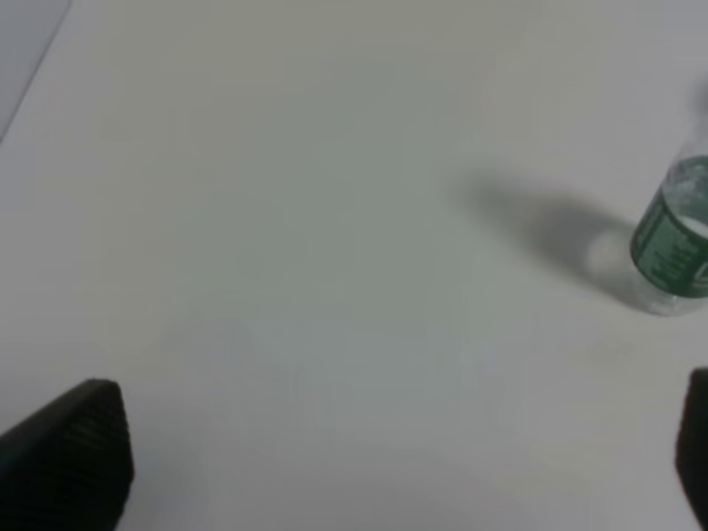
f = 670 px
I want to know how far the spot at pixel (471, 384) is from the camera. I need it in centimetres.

37.4 cm

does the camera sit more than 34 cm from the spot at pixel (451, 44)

Yes

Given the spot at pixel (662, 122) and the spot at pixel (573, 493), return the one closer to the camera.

The spot at pixel (573, 493)

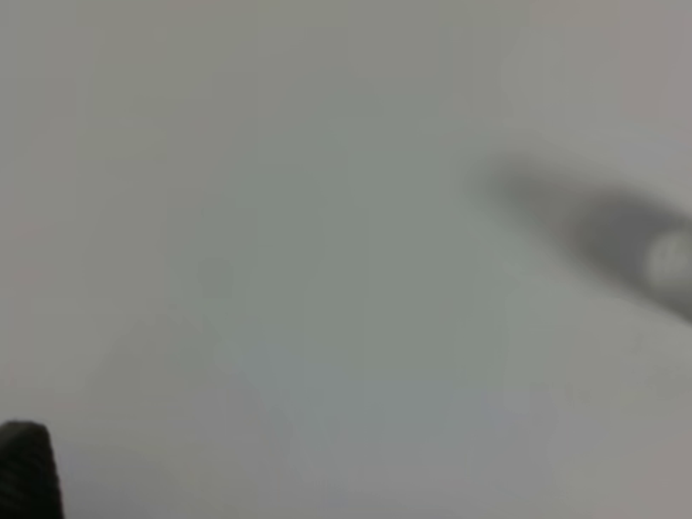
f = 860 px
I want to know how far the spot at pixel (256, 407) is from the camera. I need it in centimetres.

37.6 cm

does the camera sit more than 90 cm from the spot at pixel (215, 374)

No

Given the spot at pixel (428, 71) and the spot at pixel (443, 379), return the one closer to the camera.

The spot at pixel (443, 379)

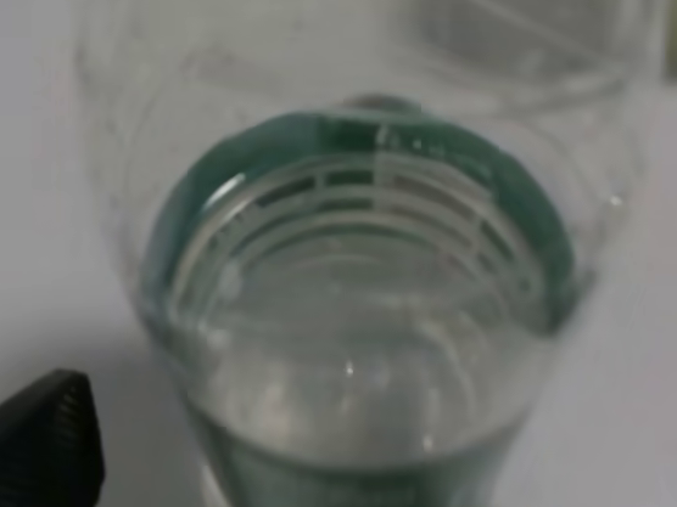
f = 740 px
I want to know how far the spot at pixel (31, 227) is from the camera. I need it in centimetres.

18.7 cm

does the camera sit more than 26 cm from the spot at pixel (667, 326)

No

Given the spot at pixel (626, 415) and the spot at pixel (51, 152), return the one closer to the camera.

The spot at pixel (626, 415)

